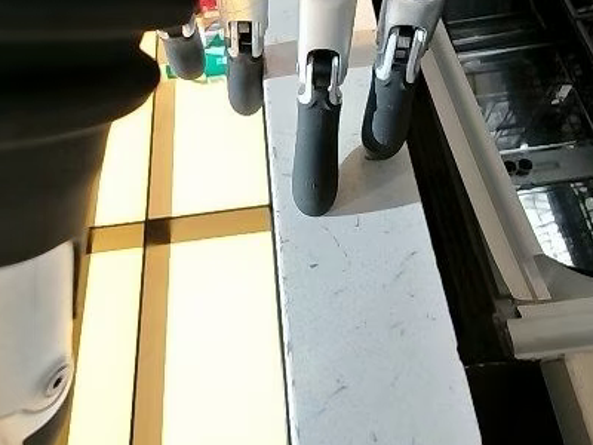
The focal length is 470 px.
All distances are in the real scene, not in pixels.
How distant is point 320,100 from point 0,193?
9.0cm

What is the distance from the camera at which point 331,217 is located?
0.452 feet

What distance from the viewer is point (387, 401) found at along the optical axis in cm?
11.3

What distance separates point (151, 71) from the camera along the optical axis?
2.27 inches

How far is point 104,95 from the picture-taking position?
2.04 inches

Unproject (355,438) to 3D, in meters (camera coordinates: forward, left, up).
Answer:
(0.109, -0.013, -0.048)

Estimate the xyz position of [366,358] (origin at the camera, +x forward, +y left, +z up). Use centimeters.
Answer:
(11.8, -1.7, -3.3)

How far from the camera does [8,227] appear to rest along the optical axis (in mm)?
55

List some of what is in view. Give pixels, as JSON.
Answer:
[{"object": "rack", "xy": [562, 40]}]

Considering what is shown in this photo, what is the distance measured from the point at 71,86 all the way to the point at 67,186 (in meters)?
0.015

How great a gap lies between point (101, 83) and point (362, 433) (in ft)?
0.305

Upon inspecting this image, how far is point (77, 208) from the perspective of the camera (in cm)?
6.4

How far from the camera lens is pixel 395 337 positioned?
0.120 m

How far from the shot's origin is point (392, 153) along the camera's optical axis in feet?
0.463
